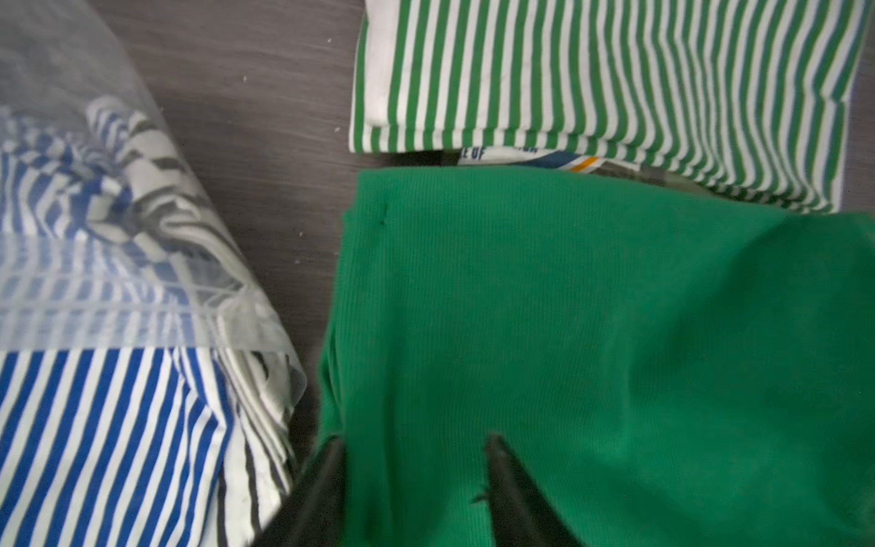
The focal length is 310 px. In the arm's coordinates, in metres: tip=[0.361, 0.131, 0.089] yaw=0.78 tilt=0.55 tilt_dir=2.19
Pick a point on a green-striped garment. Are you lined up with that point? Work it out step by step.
Green-striped garment: pixel (706, 90)
Where the gripper would land: (417, 384)
Offset right in the picture ≈ 0.143 m
Offset up in the picture ≈ 0.144 m
Picture right, in the arm's axes = (cos(yaw), sin(yaw)) = (cos(0.78), sin(0.78)) = (0.711, 0.703)
Picture up, in the arm's axes = (-sin(yaw), cos(yaw)) = (-0.703, 0.711)
Move = offset right × picture right + offset up × picture up = 0.143 × (0.711, 0.703) + 0.144 × (-0.703, 0.711) = (0.000, 0.203) m
Target = tip + move = (0.361, 0.131) + (0.000, 0.203) = (0.361, 0.334) m
Length of the move = √(0.000² + 0.203²) = 0.203 m
Lined up (within 0.02 m)? 0.203 ≥ 0.02, so no
